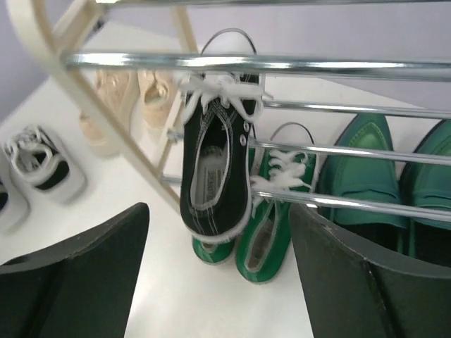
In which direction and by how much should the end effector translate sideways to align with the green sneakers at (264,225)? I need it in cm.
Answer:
right 5.5
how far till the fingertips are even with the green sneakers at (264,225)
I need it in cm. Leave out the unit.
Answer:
9.7
